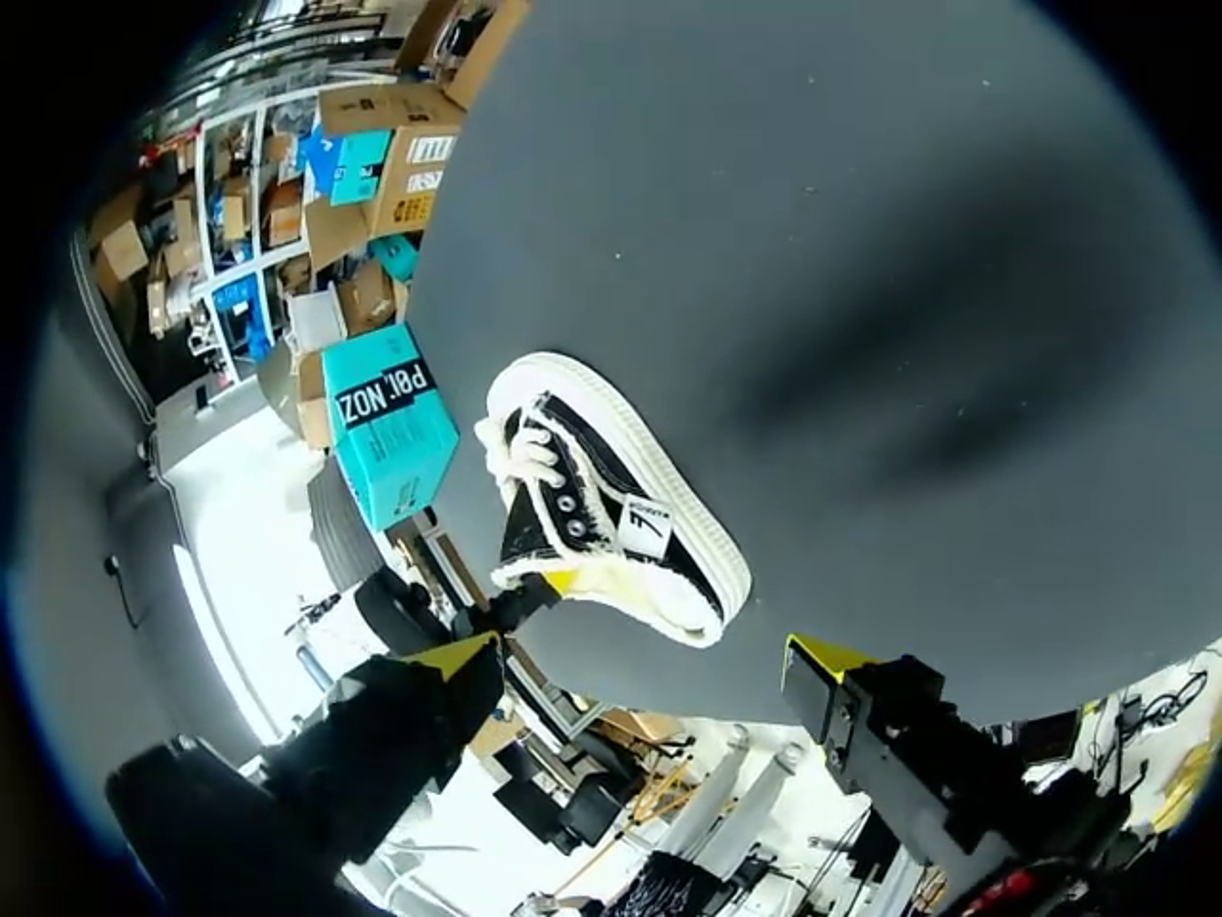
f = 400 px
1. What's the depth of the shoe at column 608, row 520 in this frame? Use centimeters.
24.7 centimeters
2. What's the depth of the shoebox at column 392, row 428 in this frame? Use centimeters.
45.5 centimeters
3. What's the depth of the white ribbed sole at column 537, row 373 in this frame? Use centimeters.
28.0 centimeters
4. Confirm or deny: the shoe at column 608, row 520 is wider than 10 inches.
nope
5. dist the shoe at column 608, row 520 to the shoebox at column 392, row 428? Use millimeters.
383 millimeters
